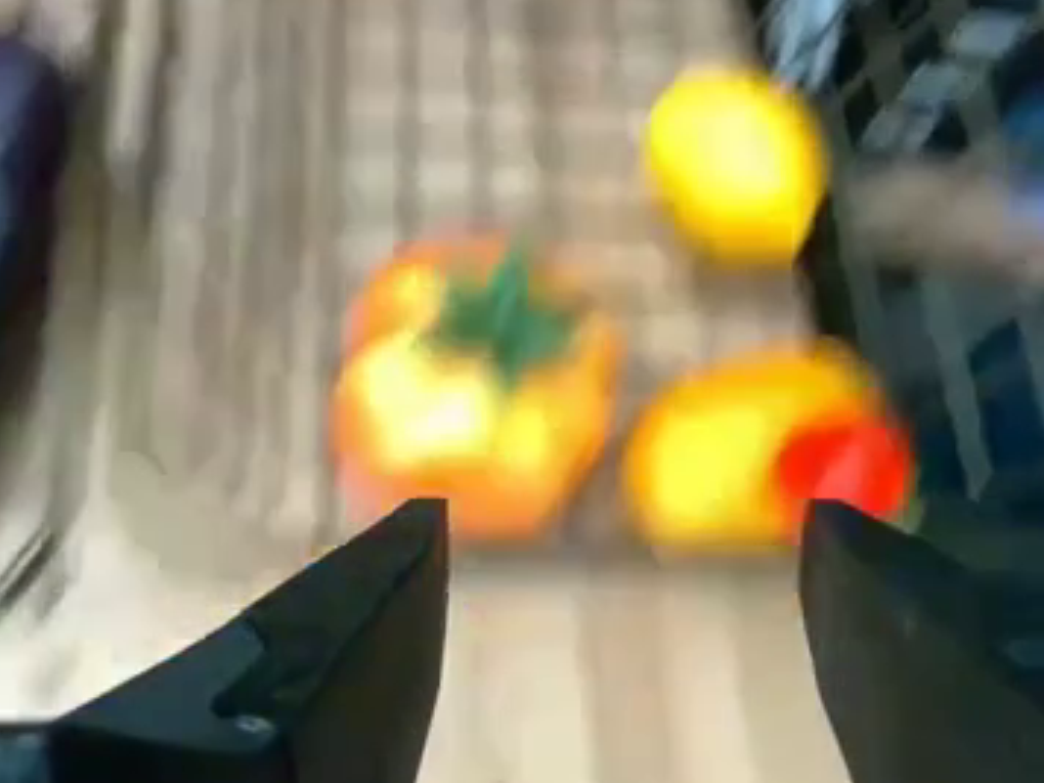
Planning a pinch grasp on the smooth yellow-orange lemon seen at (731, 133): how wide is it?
That'd be about 5.6 cm.
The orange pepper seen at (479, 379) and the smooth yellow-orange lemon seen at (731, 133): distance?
Around 12.1 cm, point to point.
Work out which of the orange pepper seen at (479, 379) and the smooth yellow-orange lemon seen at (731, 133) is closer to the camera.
The orange pepper, I think.
